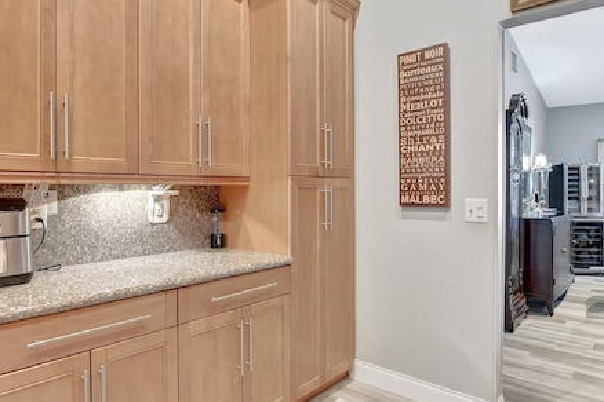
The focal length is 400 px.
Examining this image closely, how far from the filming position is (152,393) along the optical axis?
5.21ft

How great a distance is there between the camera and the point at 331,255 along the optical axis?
2502 millimetres

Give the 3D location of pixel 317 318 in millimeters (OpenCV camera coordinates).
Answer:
(95, 710, 2384)

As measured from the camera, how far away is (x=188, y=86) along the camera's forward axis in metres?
2.06

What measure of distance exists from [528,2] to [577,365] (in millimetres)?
2552

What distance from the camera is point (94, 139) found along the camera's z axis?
1.74 meters

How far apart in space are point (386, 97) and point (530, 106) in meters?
3.88

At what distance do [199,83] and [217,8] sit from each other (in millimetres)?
453

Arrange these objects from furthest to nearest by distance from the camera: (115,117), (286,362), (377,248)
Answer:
(377,248), (286,362), (115,117)

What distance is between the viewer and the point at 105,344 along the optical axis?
4.80ft

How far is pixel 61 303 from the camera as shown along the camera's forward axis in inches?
52.2

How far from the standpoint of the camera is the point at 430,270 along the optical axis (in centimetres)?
237

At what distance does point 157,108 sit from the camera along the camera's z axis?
1.95m

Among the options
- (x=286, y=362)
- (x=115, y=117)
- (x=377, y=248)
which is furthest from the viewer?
(x=377, y=248)

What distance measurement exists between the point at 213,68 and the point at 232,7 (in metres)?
0.40

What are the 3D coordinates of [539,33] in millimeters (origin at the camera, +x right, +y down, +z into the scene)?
(2389, -1681, 4028)

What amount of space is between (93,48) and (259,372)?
171cm

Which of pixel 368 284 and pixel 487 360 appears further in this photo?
pixel 368 284

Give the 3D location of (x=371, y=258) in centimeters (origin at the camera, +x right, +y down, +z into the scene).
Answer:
(46, 38, 263)

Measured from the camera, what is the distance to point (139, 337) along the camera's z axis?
1.56 m

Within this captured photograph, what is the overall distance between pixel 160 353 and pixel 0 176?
92cm

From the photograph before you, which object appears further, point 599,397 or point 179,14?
point 599,397
